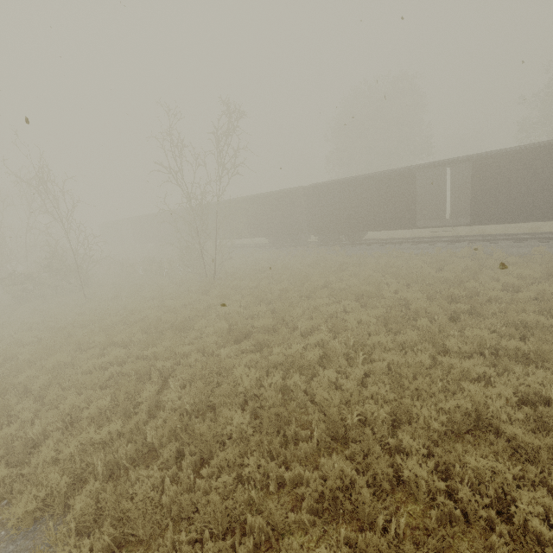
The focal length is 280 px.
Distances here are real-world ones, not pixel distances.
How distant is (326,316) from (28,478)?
27.2ft

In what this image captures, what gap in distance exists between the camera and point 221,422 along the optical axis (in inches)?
213

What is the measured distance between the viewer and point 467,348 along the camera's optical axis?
6.78 metres

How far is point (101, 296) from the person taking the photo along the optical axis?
54.0 ft

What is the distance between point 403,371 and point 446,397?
900 mm

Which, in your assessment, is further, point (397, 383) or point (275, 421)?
point (397, 383)

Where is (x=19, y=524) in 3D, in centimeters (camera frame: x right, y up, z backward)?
(-395, -382, -425)

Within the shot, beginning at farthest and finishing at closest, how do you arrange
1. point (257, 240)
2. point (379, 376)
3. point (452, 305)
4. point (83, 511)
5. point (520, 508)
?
point (257, 240), point (452, 305), point (379, 376), point (83, 511), point (520, 508)

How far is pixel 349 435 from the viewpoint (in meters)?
5.05

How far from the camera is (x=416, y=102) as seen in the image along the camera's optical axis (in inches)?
1341

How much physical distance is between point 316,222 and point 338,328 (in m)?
14.3

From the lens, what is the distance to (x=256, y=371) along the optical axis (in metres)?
7.10

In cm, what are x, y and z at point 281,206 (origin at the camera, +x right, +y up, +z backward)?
(40, 578, -2298)

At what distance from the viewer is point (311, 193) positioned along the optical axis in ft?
69.2

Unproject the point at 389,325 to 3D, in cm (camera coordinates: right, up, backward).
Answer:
(349, -151, -856)

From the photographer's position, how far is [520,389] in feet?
17.5

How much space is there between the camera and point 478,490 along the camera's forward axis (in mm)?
3859

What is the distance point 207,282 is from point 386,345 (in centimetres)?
1219

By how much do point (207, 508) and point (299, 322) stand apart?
20.7 ft

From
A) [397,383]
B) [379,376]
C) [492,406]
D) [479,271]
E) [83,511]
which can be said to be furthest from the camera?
[479,271]

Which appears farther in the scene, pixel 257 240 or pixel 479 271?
pixel 257 240

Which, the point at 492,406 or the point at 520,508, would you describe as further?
the point at 492,406
